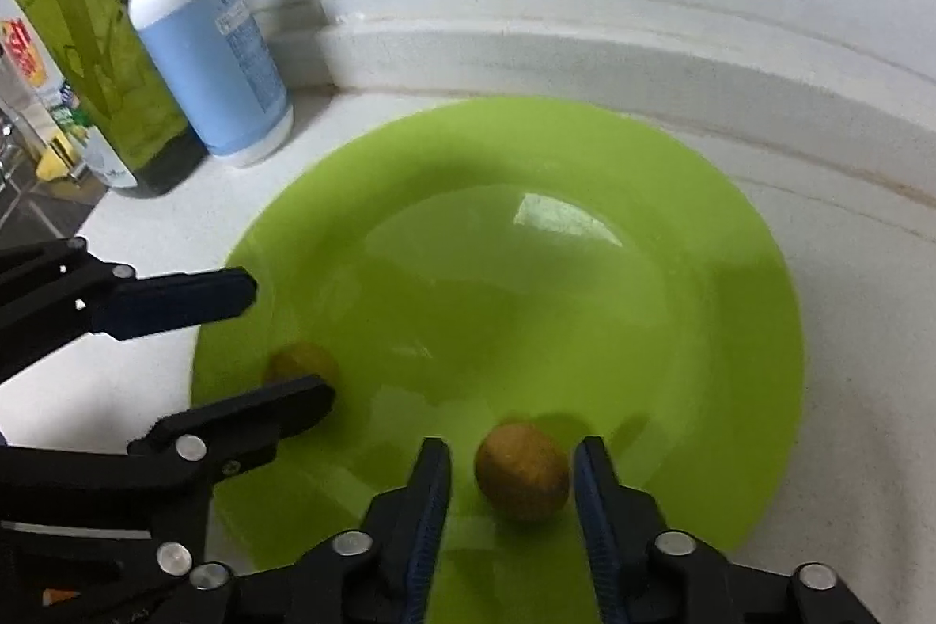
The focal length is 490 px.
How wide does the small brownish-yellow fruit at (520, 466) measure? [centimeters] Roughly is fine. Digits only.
3
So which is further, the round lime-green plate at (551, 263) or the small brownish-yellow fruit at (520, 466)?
round lime-green plate
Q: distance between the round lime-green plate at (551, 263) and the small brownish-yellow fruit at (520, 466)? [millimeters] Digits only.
85
